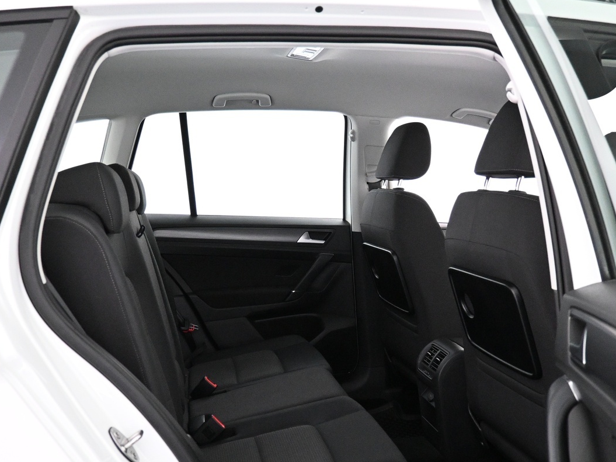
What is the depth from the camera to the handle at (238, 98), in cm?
220.0
